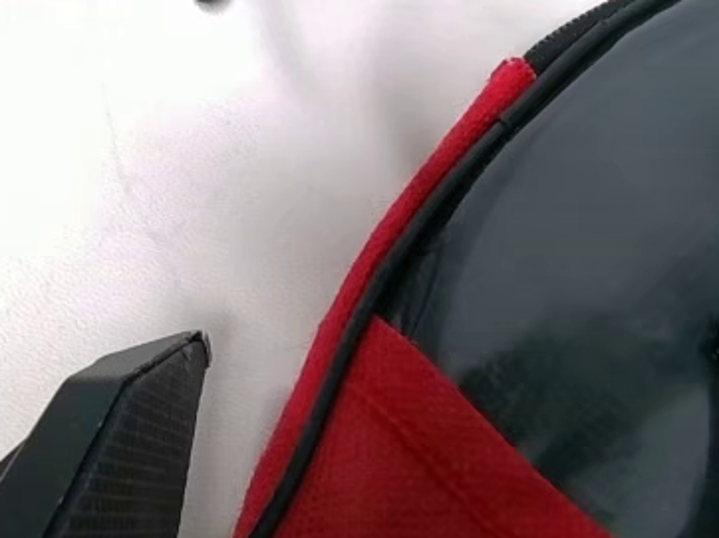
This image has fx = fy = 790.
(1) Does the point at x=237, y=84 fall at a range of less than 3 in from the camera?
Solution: No.
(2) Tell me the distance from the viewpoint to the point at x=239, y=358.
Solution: 4.5 in.
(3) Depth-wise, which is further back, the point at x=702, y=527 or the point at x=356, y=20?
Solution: The point at x=356, y=20.
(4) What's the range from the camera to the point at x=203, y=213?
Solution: 5.0 in.
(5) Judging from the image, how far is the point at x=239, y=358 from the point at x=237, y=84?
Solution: 2.0 in.
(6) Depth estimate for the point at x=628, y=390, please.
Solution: 3.9 in.
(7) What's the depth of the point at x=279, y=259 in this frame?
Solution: 4.9 in.
